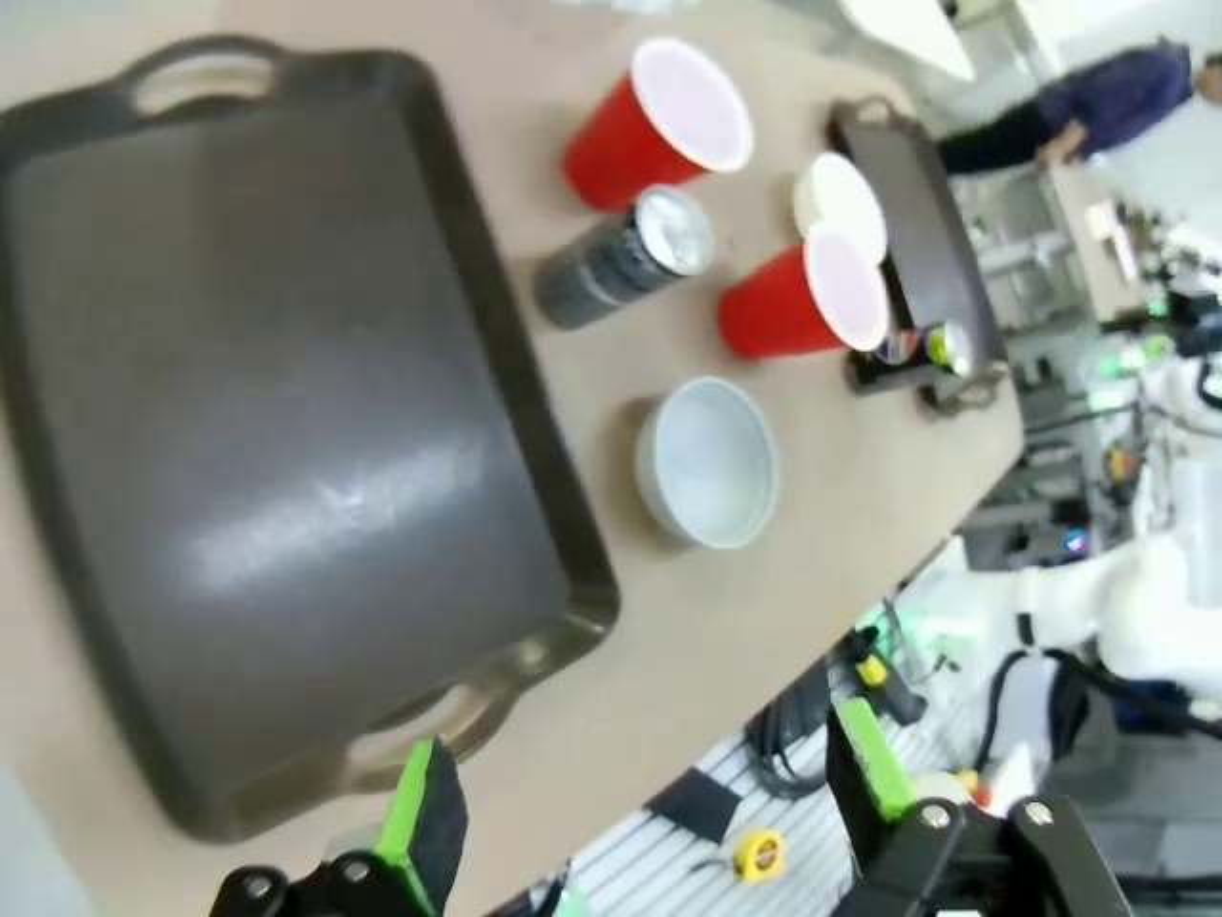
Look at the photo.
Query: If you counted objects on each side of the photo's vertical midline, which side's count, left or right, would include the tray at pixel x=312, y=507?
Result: left
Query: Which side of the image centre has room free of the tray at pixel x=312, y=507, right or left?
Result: right
